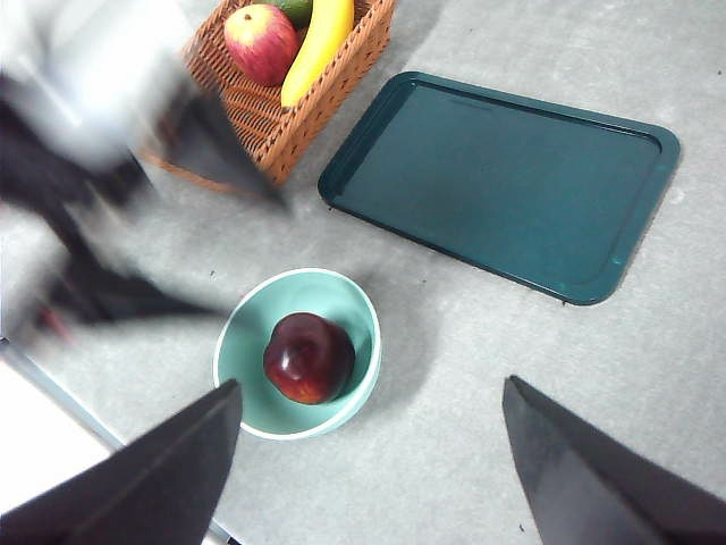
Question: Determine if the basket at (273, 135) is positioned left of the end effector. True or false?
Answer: true

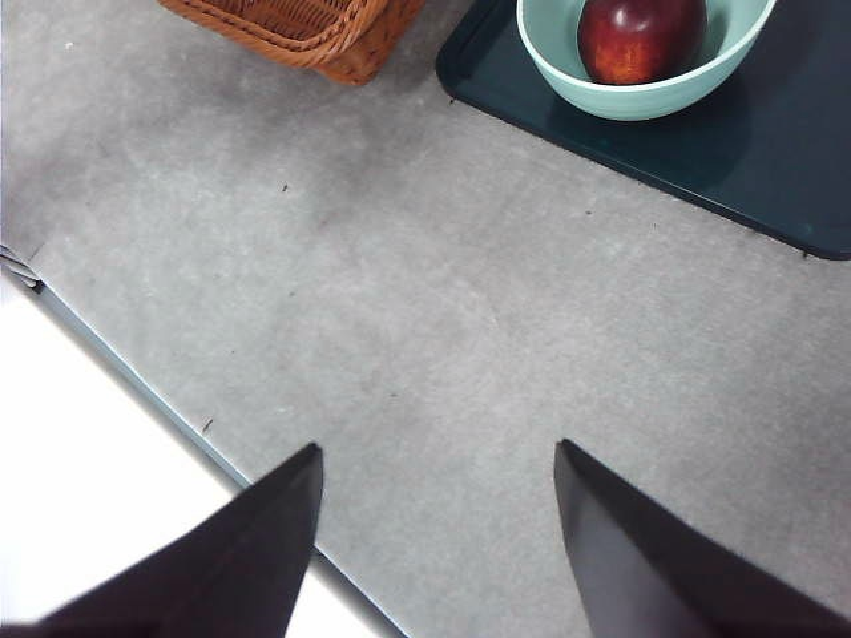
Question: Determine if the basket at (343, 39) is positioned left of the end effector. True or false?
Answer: true

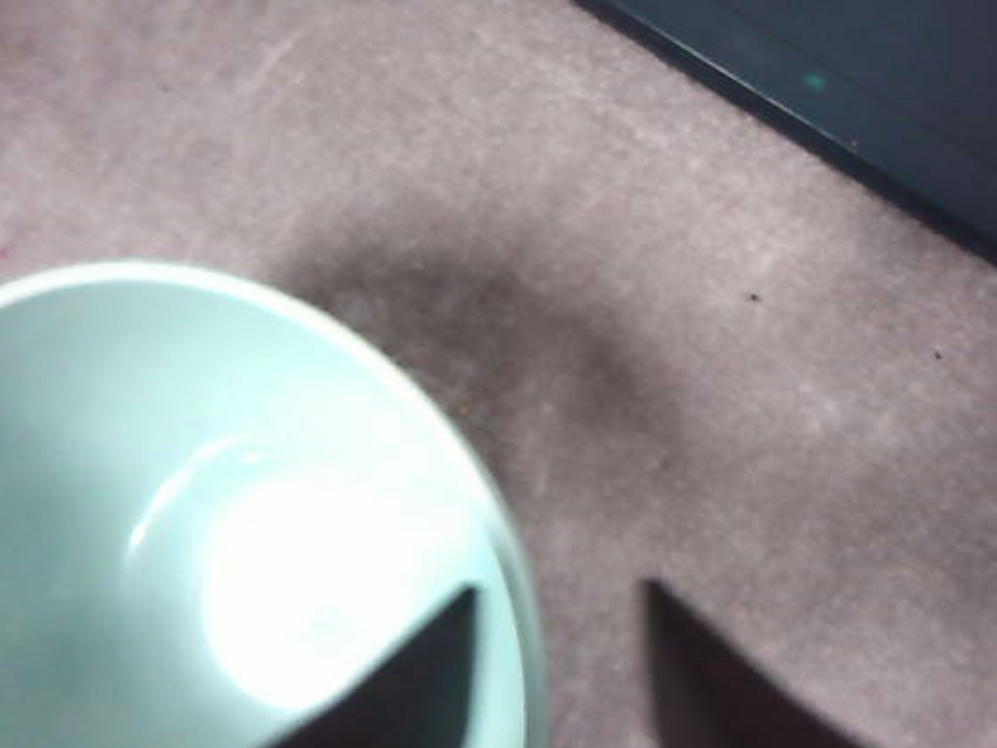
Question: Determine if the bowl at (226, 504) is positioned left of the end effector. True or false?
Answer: true

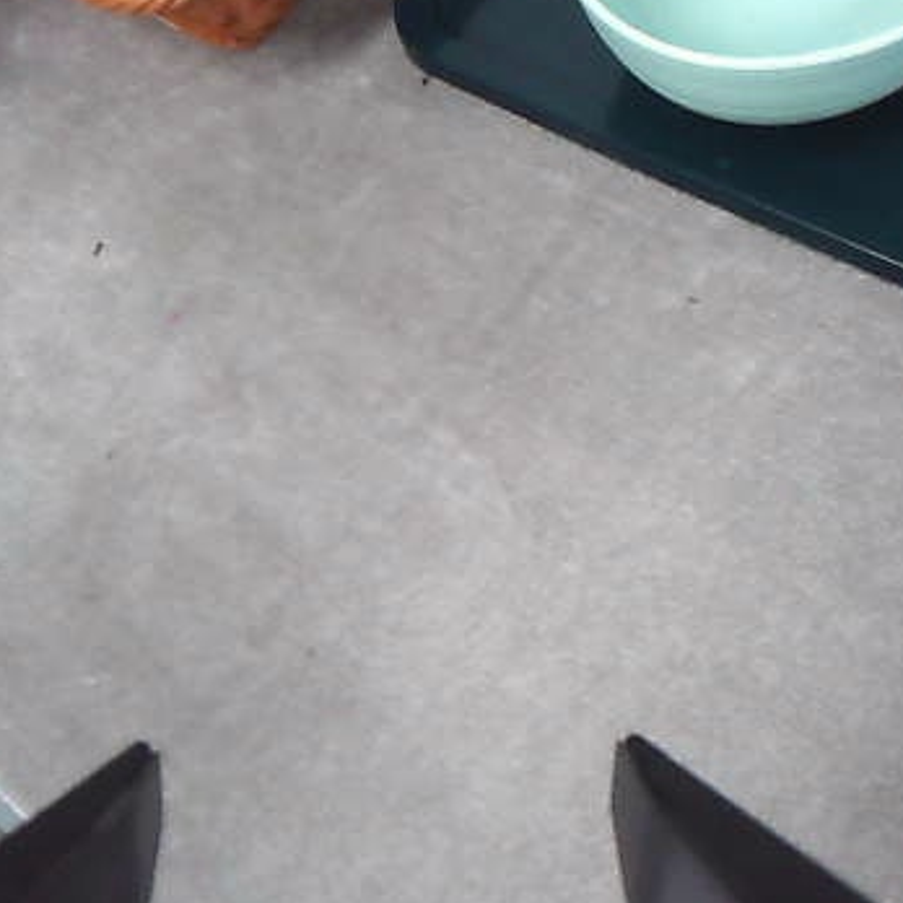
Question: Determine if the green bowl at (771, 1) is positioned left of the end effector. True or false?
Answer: false

